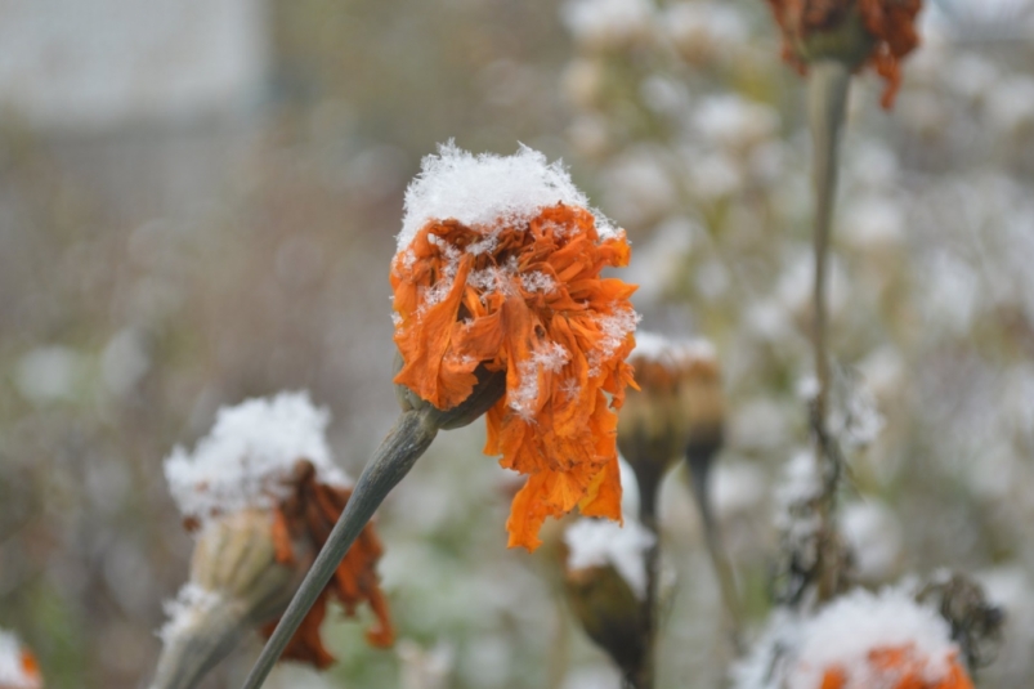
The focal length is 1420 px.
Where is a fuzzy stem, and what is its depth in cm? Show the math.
Pixel: (827, 187)
Endpoints: (823, 596), (827, 59)
Size in pixels = √((827 − 823)² + (596 − 59)²) = 537 px
Physical size ≈ 11.0 cm
Distance = focal length × physical size / size in pixels = 1420 × 11.0 / 537 = 29.1 cm
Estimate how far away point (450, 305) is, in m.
0.218
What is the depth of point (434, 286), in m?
0.222
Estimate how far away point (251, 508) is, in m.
0.264
